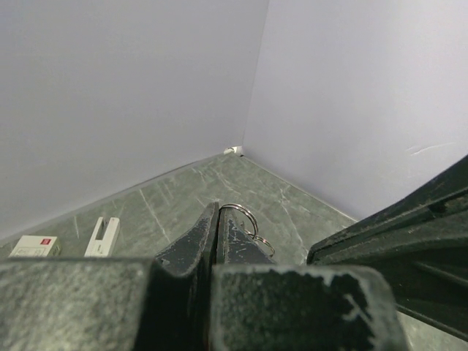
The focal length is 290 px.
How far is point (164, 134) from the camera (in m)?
0.69
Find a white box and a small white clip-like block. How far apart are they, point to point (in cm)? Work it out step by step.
White box: pixel (30, 246), depth ~ 45.4 cm
Small white clip-like block: pixel (101, 244), depth ~ 49.1 cm
Difference in the image plane ~ 9.7 cm
Depth difference = 49.1 - 45.4 = 3.7 cm
Total distance = sqrt(difference in the image plane**2 + depth difference**2) = sqrt(9.7**2 + 3.7**2) = 10.4 cm
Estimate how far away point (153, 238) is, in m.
0.56
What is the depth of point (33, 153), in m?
0.49
